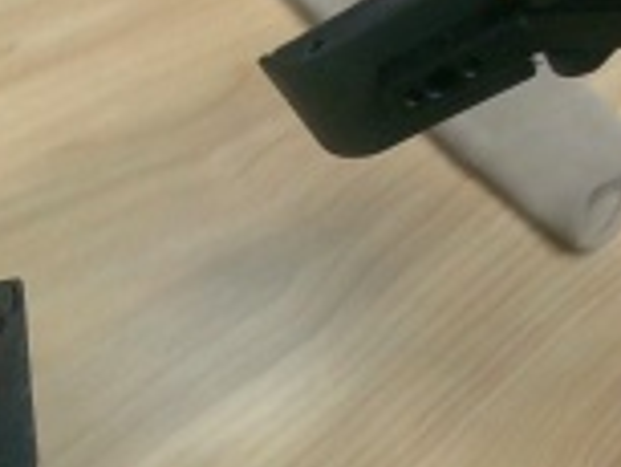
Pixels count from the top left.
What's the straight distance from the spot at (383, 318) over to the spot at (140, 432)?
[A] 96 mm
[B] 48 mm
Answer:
A
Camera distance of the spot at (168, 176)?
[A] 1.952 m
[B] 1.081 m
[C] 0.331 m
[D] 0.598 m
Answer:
C
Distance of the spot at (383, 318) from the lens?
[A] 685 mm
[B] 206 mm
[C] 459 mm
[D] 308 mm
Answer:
D
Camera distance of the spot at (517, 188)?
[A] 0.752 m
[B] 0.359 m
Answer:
B
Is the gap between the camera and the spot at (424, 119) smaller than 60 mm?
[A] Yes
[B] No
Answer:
B
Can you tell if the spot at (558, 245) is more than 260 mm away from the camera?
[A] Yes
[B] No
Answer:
A
